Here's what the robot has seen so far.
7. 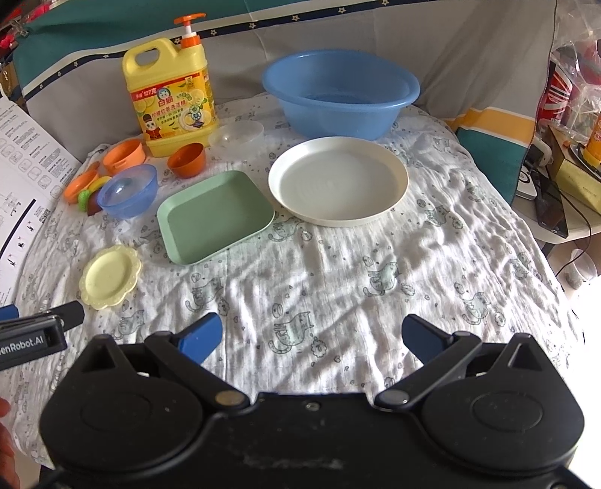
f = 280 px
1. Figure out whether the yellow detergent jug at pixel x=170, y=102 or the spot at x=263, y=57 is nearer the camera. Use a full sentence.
The spot at x=263, y=57 and the yellow detergent jug at pixel x=170, y=102 differ in depth, and the closer of them is the yellow detergent jug at pixel x=170, y=102.
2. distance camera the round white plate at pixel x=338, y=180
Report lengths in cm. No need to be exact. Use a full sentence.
The distance from the camera to the round white plate at pixel x=338, y=180 is 38 cm.
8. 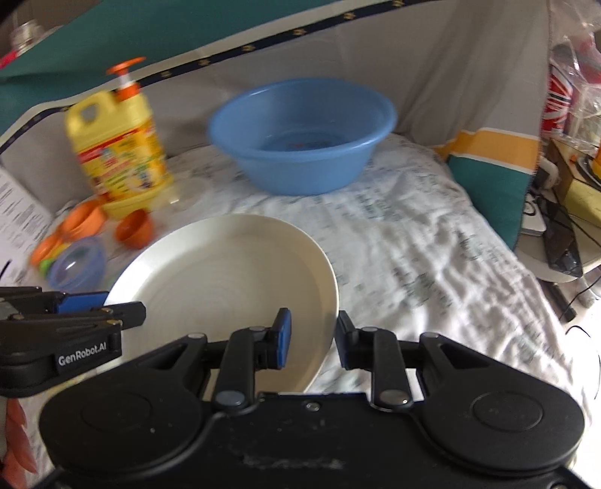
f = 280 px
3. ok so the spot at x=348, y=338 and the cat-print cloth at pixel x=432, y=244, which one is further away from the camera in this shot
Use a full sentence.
Checking the spot at x=348, y=338 against the cat-print cloth at pixel x=432, y=244, the farther from the camera turns out to be the cat-print cloth at pixel x=432, y=244.
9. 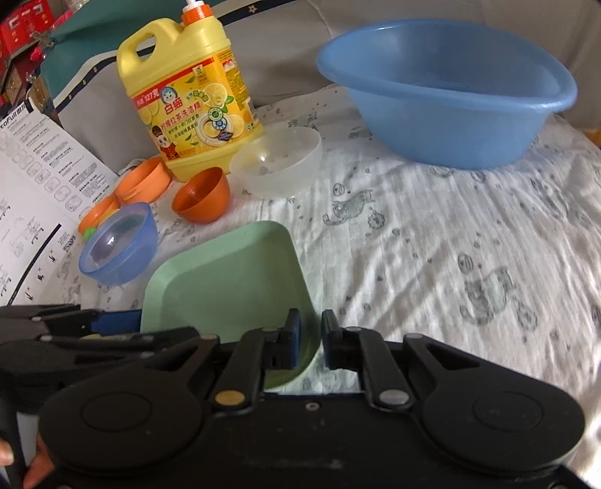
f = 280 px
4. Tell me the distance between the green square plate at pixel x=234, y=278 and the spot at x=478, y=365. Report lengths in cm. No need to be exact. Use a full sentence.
Measured in 3D, the distance from the green square plate at pixel x=234, y=278 to the spot at x=478, y=365 is 19 cm.
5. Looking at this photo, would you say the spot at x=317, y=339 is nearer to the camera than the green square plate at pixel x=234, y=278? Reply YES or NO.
YES
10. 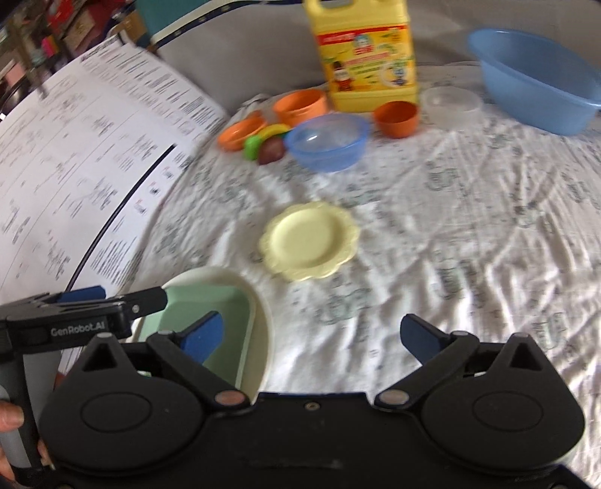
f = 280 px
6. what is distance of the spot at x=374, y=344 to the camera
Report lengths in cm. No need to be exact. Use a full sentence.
In camera coordinates, the spot at x=374, y=344 has a depth of 21 cm.
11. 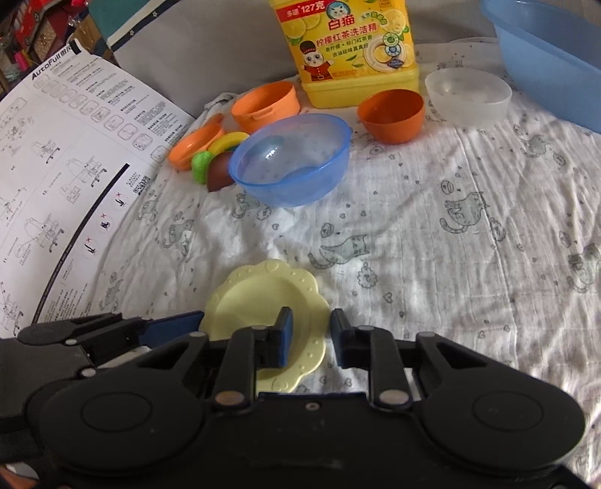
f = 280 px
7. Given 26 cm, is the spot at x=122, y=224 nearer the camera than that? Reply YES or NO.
NO
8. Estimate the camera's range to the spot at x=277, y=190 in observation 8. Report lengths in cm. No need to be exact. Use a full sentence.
From where the picture was taken, the spot at x=277, y=190 in observation 8 is about 38 cm away.
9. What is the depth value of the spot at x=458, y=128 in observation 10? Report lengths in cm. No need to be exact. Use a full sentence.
The camera's distance to the spot at x=458, y=128 in observation 10 comes out to 33 cm.
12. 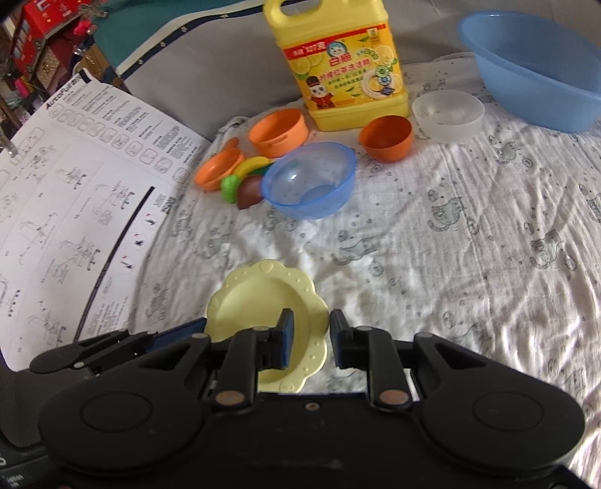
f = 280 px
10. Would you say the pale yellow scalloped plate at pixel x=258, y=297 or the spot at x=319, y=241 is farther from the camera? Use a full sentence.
Between the pale yellow scalloped plate at pixel x=258, y=297 and the spot at x=319, y=241, the one lying at greater depth is the spot at x=319, y=241.
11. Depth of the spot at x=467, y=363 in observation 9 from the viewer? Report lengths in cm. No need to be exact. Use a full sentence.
Relative to the camera, the spot at x=467, y=363 in observation 9 sits at a depth of 7 cm.
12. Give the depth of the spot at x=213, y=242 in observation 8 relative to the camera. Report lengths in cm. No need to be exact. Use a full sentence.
Looking through the camera, the spot at x=213, y=242 in observation 8 is about 21 cm away.
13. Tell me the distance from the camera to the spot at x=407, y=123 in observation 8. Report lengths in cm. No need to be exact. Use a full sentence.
The distance between the lens and the spot at x=407, y=123 in observation 8 is 50 cm.
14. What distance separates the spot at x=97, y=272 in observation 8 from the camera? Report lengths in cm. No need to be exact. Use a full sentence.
The distance between the lens and the spot at x=97, y=272 in observation 8 is 30 cm.
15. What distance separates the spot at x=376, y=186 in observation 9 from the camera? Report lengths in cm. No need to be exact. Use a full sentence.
By my estimate, the spot at x=376, y=186 in observation 9 is 24 cm from the camera.
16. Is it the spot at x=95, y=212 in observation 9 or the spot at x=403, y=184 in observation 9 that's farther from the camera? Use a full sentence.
Of the spot at x=95, y=212 in observation 9 and the spot at x=403, y=184 in observation 9, the one sitting further away is the spot at x=95, y=212 in observation 9.
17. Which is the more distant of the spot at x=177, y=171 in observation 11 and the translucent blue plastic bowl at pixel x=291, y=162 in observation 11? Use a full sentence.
Of the spot at x=177, y=171 in observation 11 and the translucent blue plastic bowl at pixel x=291, y=162 in observation 11, the camera is farther from the spot at x=177, y=171 in observation 11.
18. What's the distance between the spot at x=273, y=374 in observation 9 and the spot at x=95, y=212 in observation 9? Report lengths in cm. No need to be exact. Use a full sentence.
As the crow flies, the spot at x=273, y=374 in observation 9 to the spot at x=95, y=212 in observation 9 is 47 cm.
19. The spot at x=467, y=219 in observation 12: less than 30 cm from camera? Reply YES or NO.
YES
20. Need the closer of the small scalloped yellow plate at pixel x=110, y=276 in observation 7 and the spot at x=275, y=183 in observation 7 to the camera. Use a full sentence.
Of the small scalloped yellow plate at pixel x=110, y=276 in observation 7 and the spot at x=275, y=183 in observation 7, the one in front from the camera's view is the small scalloped yellow plate at pixel x=110, y=276 in observation 7.
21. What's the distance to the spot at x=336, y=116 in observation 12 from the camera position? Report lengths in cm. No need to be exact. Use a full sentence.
The z-distance from the camera to the spot at x=336, y=116 in observation 12 is 37 cm.
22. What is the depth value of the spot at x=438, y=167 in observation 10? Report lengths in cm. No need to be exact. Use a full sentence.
Relative to the camera, the spot at x=438, y=167 in observation 10 sits at a depth of 30 cm.
